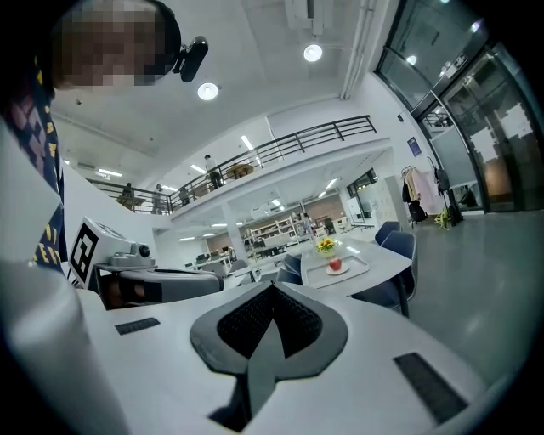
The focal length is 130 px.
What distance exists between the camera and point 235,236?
3629mm

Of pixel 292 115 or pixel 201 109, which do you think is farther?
pixel 292 115

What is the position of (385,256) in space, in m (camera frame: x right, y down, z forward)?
(0.752, 0.236, 0.673)

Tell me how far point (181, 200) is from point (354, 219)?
8534 mm

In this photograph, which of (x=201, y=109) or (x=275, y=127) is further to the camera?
(x=275, y=127)

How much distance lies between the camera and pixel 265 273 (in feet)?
13.382

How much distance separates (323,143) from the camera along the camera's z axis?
337.1cm

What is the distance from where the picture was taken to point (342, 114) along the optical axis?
10.672ft

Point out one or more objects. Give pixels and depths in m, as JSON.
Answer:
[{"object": "apple", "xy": [336, 266], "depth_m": 0.739}]

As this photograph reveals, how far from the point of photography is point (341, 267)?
744 millimetres

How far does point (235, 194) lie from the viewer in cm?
362.4

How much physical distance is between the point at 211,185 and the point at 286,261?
159.95 inches

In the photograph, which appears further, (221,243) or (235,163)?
(221,243)

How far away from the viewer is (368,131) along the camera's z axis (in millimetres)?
3074

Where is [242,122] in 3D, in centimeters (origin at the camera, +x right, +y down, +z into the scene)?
(-101.4, -338.7, 375.4)

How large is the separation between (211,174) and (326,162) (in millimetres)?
3691

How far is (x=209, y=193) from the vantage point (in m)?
3.714

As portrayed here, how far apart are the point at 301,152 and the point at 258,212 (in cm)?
218.9
